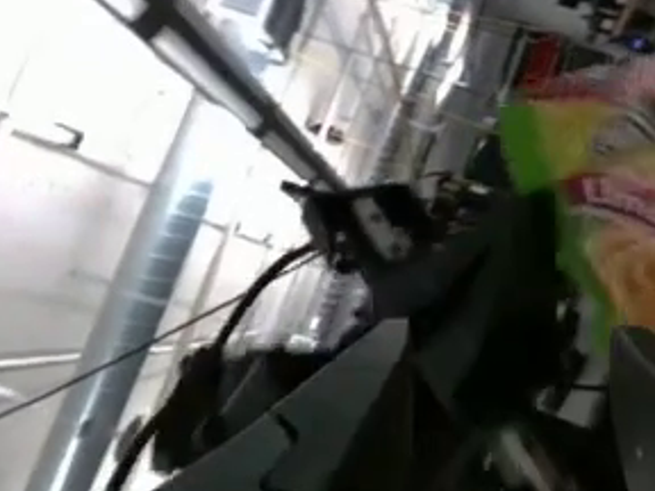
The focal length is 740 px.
Guess how far the surface at (167, 228) is from the lens. Measure in meters. Roughly 3.69 metres.
Between the surface at (305, 376) and the surface at (28, 82), which is further from where the shot was taken? The surface at (28, 82).
Depth reading at the surface at (235, 371) in meters? Roughly 0.35 metres.
Work out how far the surface at (546, 237) is from the camera's viewpoint. Measure in meters. Roughly 0.25 metres.
I need to know if the surface at (19, 483) is closer than 2 metres to the camera. No.
Tell me the distance from the viewpoint to the surface at (62, 182). Measure in meters. Roughly 3.35 metres.
Estimate the true distance between the surface at (305, 376) and the surface at (546, 237). Measure in meters. Roughly 0.11 metres.
